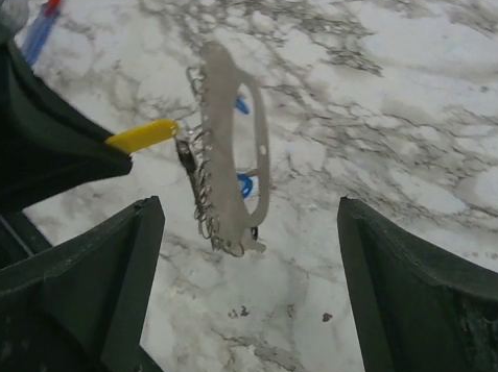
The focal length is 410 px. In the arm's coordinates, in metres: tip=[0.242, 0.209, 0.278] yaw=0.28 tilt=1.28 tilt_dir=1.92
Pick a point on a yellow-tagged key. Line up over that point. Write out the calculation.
Yellow-tagged key: pixel (160, 130)
Going straight down, the gripper lands at: (323, 283)
Error right in the image ≈ -0.070 m
Error up in the image ≈ 0.068 m
Image right, in the arm's axes = (cos(yaw), sin(yaw)) = (cos(0.28), sin(0.28)) = (0.961, 0.276)
Image up, in the arm's axes = (-sin(yaw), cos(yaw)) = (-0.276, 0.961)
Move = error right × image right + error up × image up = -0.070 × (0.961, 0.276) + 0.068 × (-0.276, 0.961) = (-0.086, 0.046) m
Goal = tip + move = (0.242, 0.209) + (-0.086, 0.046) = (0.156, 0.255) m
Length of the move = √((-0.086)² + 0.046²) = 0.098 m
Already lined up (within 0.02 m)? 0.098 ≥ 0.02, so no
